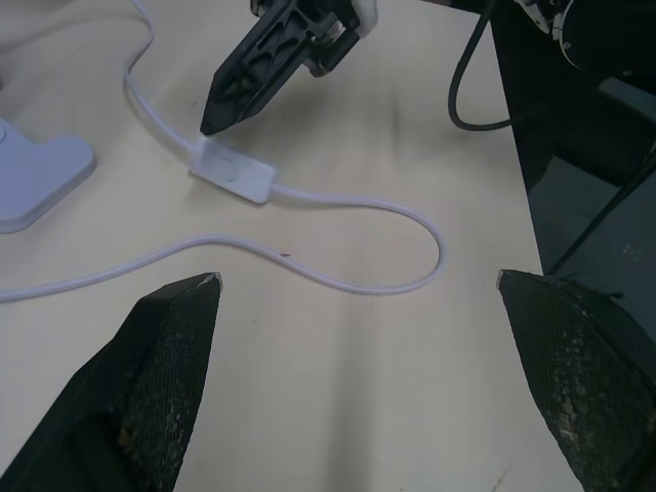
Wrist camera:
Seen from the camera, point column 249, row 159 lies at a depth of ten inches.
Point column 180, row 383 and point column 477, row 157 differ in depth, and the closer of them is point column 180, row 383.
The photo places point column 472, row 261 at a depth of ten inches.
